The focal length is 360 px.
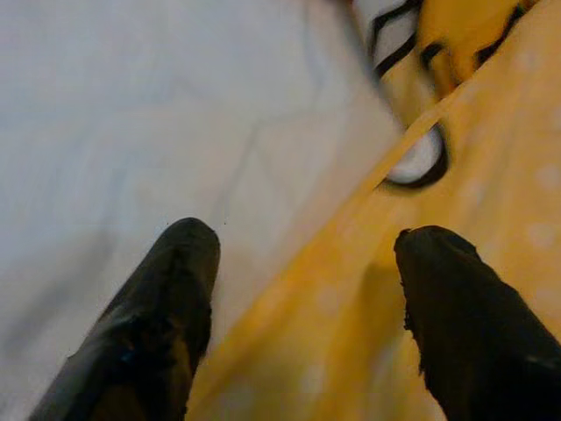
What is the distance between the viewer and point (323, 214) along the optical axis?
0.434 feet

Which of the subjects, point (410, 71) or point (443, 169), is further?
point (410, 71)

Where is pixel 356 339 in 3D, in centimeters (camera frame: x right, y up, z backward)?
(2.3, -4.0, -10.9)

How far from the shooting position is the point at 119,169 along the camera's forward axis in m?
0.12

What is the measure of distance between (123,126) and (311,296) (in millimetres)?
87

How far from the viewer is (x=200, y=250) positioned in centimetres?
8.7

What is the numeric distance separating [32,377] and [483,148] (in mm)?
160

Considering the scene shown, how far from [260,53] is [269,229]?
92mm

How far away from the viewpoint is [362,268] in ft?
0.40

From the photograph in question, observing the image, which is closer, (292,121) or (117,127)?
(117,127)

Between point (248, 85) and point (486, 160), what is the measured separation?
0.10 metres

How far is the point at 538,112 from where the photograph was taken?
0.466 feet

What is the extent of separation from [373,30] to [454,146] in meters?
0.07

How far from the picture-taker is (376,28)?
0.552 feet

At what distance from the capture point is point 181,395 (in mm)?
67

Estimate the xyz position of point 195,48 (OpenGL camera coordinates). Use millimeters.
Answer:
(-37, 71, -158)

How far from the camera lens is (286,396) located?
10.3cm

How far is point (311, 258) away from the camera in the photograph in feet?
0.41

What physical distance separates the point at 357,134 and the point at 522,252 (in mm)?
78

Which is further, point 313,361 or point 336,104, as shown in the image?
point 336,104

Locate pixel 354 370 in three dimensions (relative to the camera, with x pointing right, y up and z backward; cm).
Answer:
(2.3, -4.9, -10.8)
